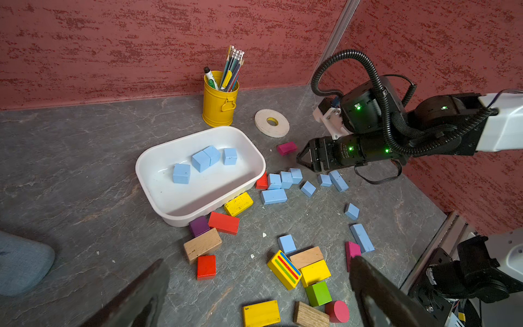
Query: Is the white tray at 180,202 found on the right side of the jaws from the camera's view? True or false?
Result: false
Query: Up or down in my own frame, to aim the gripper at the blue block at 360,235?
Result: down
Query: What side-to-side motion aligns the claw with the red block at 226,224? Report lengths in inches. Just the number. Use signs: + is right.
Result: -2.6
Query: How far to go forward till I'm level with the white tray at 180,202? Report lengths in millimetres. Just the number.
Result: 243
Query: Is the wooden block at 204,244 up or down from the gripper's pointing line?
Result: down
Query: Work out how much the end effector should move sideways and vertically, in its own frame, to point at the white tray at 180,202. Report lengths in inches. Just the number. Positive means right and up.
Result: [-6.4, -6.1]
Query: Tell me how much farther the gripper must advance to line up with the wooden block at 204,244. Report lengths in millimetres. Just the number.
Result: 164
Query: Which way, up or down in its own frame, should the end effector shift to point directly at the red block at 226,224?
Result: down
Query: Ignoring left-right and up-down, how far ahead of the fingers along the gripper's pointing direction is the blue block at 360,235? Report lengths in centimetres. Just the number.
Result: 25.7
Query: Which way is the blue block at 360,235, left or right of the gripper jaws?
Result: right
